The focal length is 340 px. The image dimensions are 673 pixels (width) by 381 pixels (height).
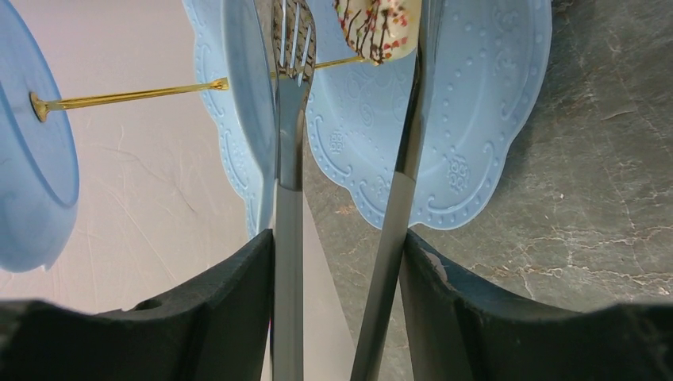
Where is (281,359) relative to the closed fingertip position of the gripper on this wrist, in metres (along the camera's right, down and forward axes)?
(-0.019, 0.040, -0.030)

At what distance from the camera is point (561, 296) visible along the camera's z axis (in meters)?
0.189

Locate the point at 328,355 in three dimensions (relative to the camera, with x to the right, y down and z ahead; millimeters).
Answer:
(-25, 295, 616)

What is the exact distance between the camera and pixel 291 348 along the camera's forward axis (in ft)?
0.395

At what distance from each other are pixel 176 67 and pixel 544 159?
474 millimetres

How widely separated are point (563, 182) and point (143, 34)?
511 mm

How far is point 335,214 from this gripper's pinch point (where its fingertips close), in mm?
272

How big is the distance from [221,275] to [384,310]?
60 millimetres

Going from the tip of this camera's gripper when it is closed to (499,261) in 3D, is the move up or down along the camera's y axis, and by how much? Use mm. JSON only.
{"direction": "down", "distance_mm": 26}

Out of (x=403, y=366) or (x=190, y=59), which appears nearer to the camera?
(x=403, y=366)

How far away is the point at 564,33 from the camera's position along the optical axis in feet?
0.473

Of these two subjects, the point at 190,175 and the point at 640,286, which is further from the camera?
the point at 190,175

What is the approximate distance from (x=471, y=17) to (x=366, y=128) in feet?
0.426

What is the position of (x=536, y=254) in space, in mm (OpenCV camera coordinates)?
(111, 36, 194)

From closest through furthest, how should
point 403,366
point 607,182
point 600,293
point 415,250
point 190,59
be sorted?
1. point 415,250
2. point 607,182
3. point 600,293
4. point 403,366
5. point 190,59

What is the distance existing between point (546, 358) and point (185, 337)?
0.057 metres

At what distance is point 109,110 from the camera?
44.0 cm

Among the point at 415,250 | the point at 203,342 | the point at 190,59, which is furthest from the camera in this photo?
the point at 190,59

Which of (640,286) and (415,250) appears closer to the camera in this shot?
(415,250)

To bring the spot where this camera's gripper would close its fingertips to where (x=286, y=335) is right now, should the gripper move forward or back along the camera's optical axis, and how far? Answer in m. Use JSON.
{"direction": "back", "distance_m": 0.029}

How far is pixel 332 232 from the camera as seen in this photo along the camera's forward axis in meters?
0.448

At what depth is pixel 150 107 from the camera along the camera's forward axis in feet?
1.514

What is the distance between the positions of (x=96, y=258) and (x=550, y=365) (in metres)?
0.532

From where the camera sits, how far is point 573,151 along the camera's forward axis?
0.518 feet

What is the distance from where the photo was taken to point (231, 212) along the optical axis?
521 mm

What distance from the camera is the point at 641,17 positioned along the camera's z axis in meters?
0.122

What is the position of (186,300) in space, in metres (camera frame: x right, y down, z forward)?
(-0.034, 0.024, 0.075)
